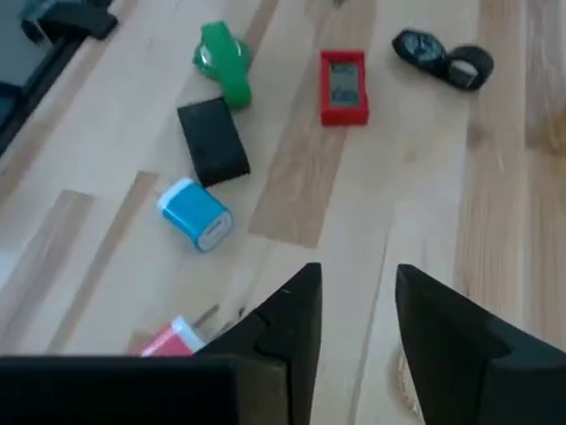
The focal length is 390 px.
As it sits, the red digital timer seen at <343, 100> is 1.7 centimetres tall.
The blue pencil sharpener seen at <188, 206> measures 2.7 centimetres across.
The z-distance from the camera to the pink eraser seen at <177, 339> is 19.1 centimetres.
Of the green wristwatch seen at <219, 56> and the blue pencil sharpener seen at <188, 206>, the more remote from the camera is the green wristwatch.
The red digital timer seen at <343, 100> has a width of 3.3 centimetres.
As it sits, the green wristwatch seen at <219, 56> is 3.7 centimetres tall.
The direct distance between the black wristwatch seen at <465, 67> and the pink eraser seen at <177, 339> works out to 27.1 centimetres.
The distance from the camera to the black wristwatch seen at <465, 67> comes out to 29.2 centimetres.
